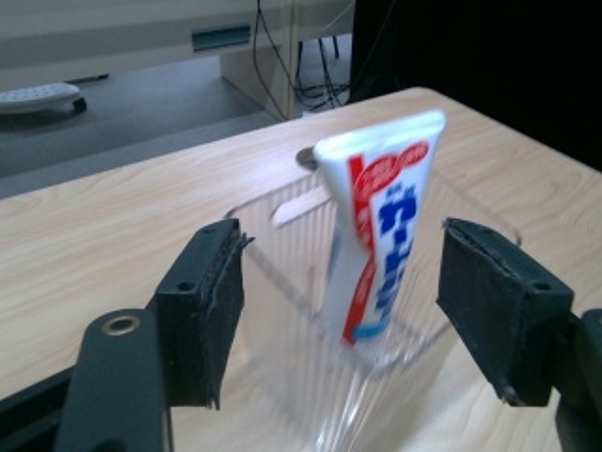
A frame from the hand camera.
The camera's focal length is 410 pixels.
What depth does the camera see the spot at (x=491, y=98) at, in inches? Depth: 41.3 inches.
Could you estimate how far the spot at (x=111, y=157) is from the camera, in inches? I'd estimate 58.6 inches.
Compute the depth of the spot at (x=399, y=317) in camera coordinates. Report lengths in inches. I'd estimate 10.5 inches.
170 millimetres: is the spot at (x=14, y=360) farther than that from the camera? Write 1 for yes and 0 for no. 1
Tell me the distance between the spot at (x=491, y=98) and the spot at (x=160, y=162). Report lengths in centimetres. Roughly 94.1 centimetres.
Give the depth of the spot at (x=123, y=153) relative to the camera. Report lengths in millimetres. Depth: 1513 millimetres.
